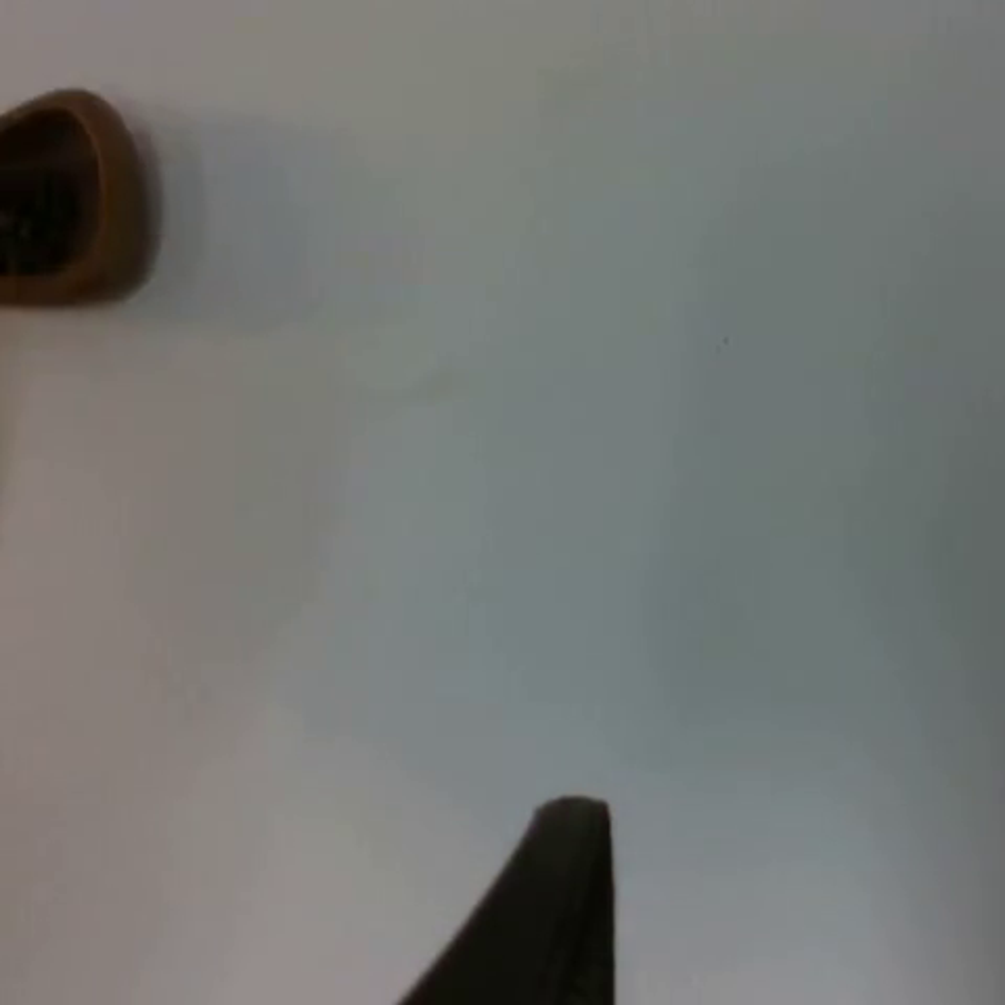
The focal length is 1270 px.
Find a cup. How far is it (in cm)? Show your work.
Position in the image: (65, 195)
Edges: (78, 91), (78, 304)
Apparent span = 304 − 91 = 213 px
Actual span ≈ 7.0 cm
Depth = focal length × actual span ÷ apparent span = 1270 × 7.0 ÷ 213 = 41.7 cm
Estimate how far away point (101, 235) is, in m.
0.416
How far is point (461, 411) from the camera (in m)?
0.410
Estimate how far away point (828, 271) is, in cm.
40.0
